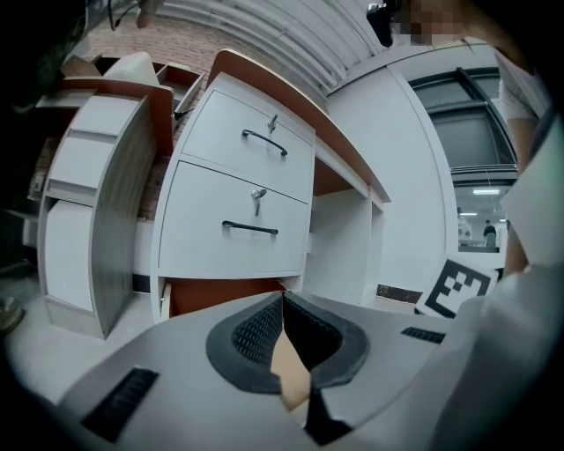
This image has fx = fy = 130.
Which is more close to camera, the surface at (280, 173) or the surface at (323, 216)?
the surface at (280, 173)
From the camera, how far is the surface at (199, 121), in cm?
18.7 centimetres
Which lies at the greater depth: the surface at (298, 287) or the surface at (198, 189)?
the surface at (298, 287)
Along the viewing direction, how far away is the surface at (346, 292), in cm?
69.8 centimetres
